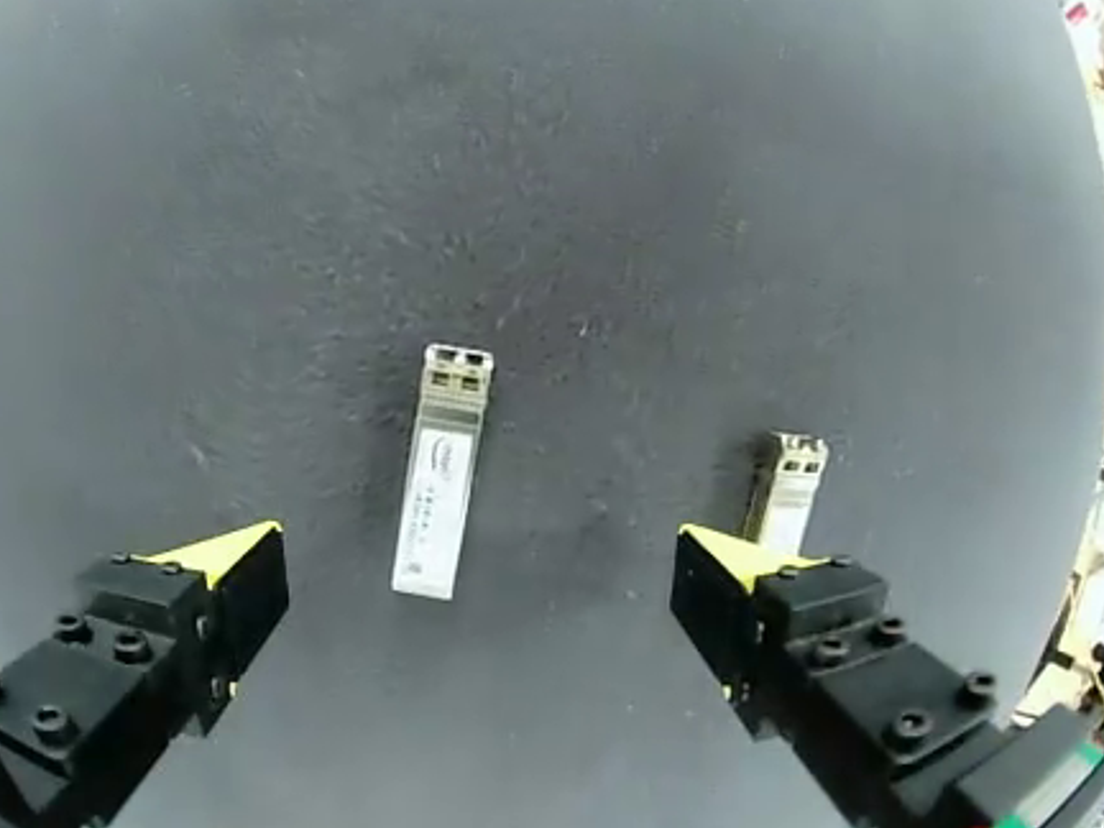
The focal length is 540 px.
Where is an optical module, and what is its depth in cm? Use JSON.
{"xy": [440, 507], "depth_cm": 10.8}
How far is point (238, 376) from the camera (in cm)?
11.5
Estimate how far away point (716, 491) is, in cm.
11.3
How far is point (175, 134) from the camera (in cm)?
11.9
